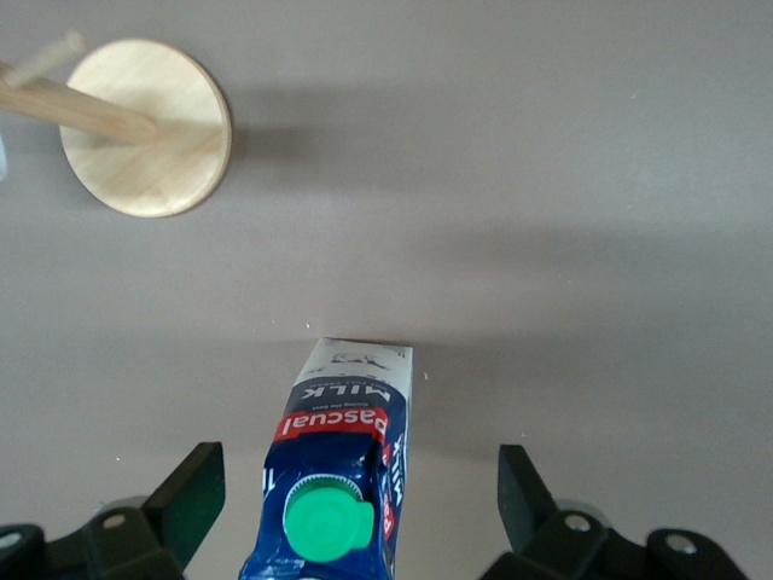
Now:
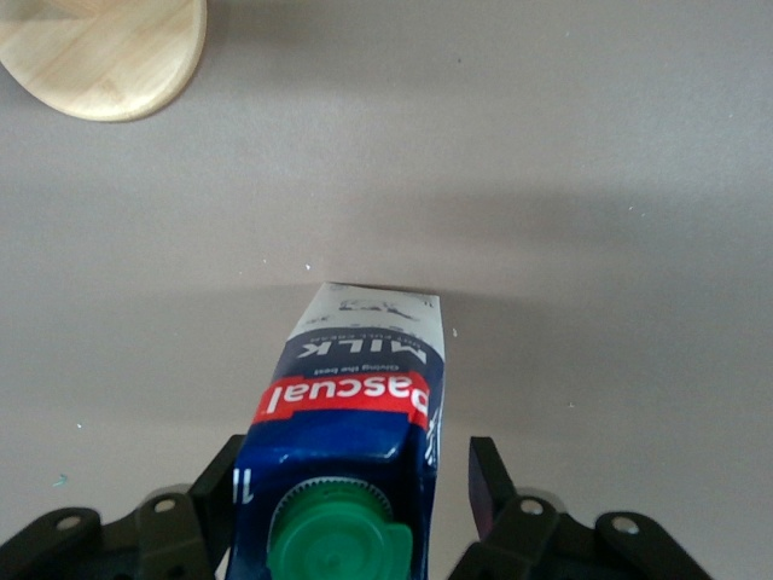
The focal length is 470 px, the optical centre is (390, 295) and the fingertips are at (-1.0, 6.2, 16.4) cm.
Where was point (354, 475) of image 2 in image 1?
[337, 473]
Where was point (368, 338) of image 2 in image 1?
[350, 384]
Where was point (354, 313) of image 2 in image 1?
[342, 365]
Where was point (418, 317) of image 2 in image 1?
[390, 366]
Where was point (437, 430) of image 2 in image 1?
[403, 451]
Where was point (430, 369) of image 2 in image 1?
[392, 405]
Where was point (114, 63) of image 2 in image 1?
[161, 176]
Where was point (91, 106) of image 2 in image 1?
[142, 207]
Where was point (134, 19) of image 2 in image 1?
[178, 145]
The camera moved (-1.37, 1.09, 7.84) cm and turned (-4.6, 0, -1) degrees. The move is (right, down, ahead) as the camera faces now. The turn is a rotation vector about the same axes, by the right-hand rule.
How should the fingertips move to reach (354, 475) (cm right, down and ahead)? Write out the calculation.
Same point in image 1: (337, 473)
Lens distortion: small
Without the rotation = (337, 473) rotated by (4.6, 0, 1) degrees = (336, 430)
Parallax in y = 430 - 475 = -45 px
Pixels from centre = 430 - 295 = 135 px
Depth = (focal length * move down - pixels from centre * move ahead) / parallax = (470 * 1.09 - 135 * 7.84) / (-45) = (512.3 - 1058.4) / (-45) = -546.1 / (-45) = 12.1 cm
Right of the camera = (x - centre x) * depth / focal length = (354 - 390) * 12.1 / 470 = -0.9 cm
Down from the camera = (y - centre y) * depth / focal length = (475 - 295) * 12.1 / 470 = 4.6 cm
Offset = (right, down, depth) - fingertips = (-0.9, 4.6, 12.1) - (-1.0, 6.2, 16.4) = (0.1, -1.6, -4.3) cm
Is that point where the fingertips would close? no
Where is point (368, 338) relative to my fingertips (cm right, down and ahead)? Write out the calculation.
Same point in image 1: (350, 384)
Lens distortion: small
Without the rotation = (350, 384) rotated by (4.6, 0, 1) degrees = (349, 345)
Parallax in x = 349 - 368 = -19 px
Pixels from centre = 349 - 390 = -41 px
Depth = (focal length * move right - pixels from centre * move ahead) / parallax = (470 * (-1.37) - (-41) * 7.84) / (-19) = (-643.9 - (-321.44)) / (-19) = -322.46 / (-19) = 17.0 cm
Right of the camera = (x - centre x) * depth / focal length = (368 - 390) * 17.0 / 470 = -0.8 cm
Down from the camera = (y - centre y) * depth / focal length = (338 - 295) * 17.0 / 470 = 1.6 cm
Offset = (right, down, depth) - fingertips = (-0.8, 1.6, 17.0) - (-1.0, 6.2, 16.4) = (0.2, -4.6, 0.6) cm
Is that point where the fingertips would close? no
